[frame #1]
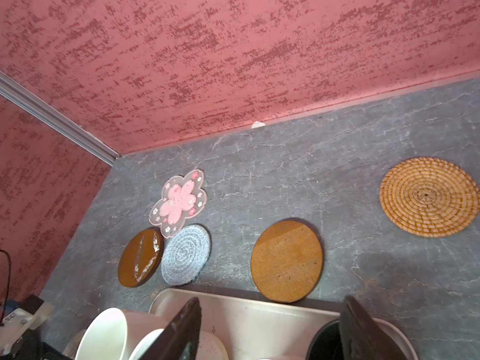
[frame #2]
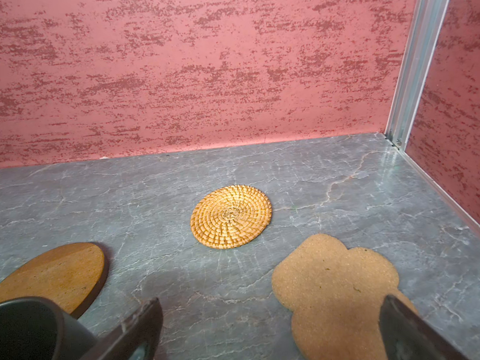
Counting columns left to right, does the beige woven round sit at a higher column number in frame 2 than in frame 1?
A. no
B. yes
A
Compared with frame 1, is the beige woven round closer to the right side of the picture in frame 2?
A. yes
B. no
B
